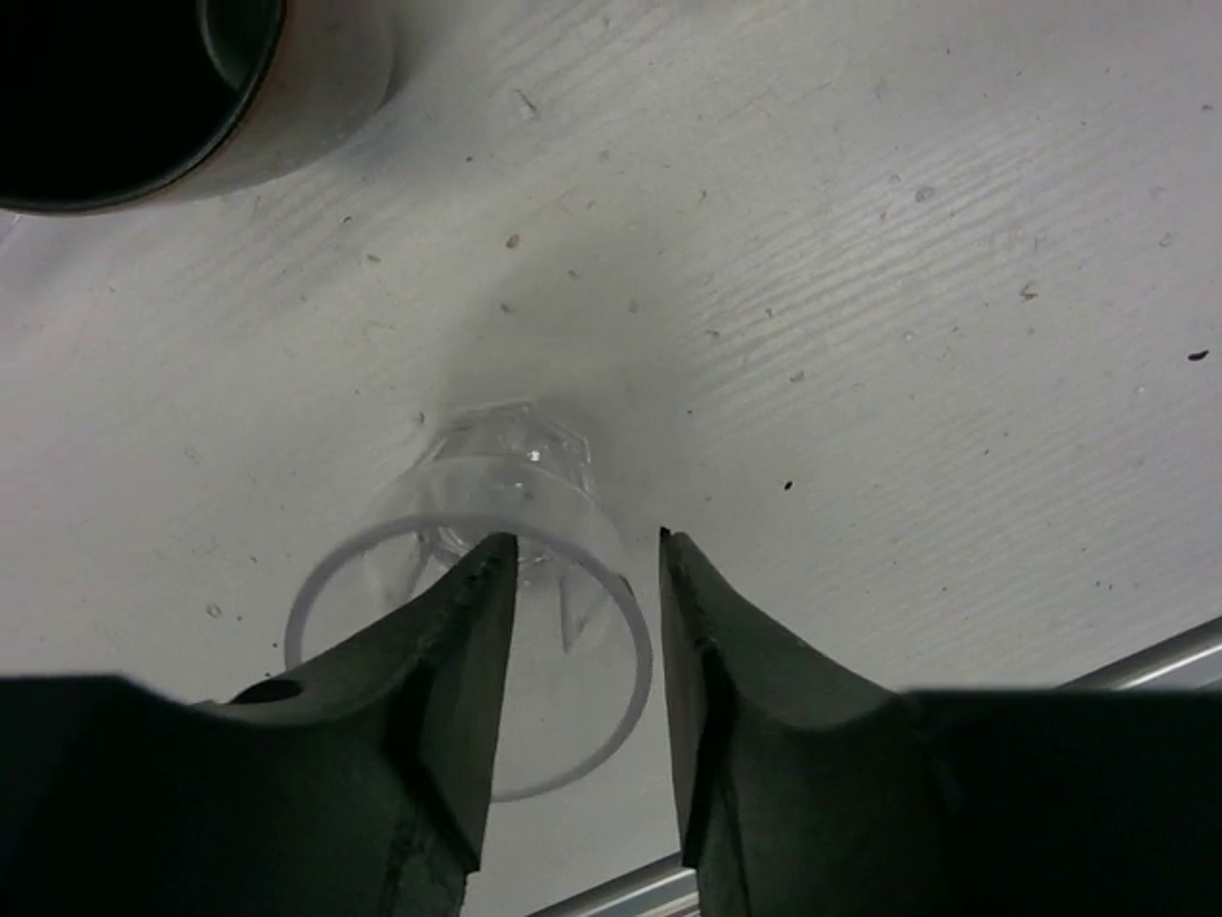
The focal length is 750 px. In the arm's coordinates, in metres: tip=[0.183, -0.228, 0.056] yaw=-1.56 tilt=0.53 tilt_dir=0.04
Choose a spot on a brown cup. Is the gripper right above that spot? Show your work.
Brown cup: at (83, 106)
Spot straight below the gripper: (591, 502)
Offset right in the picture ≈ -0.075 m
Offset up in the picture ≈ 0.086 m
Picture right, in the arm's axes = (cos(yaw), sin(yaw)) = (cos(-1.56), sin(-1.56)) = (0.011, -1.000)
Picture up, in the arm's axes = (-sin(yaw), cos(yaw)) = (1.000, 0.011)
Move = offset right * picture right + offset up * picture up = -0.075 * (0.011, -1.000) + 0.086 * (1.000, 0.011) = (0.085, 0.076) m
Goal = tip + move = (0.183, -0.228) + (0.085, 0.076) = (0.268, -0.152) m
Length of the move = sqrt(0.085^2 + 0.076^2) = 0.114 m
Lined up (within 0.02 m)? 0.114 >= 0.02, so no
